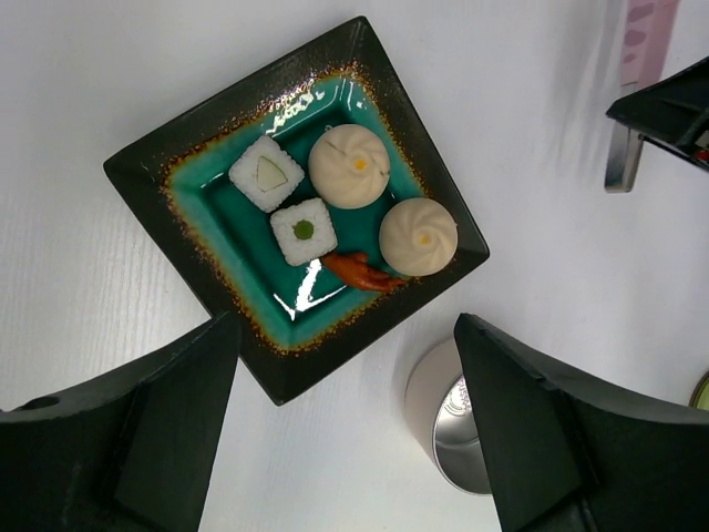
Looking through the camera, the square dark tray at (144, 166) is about 27.8 cm away.
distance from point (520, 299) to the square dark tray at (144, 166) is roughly 32.4 cm
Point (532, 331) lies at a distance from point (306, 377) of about 21.9 cm.
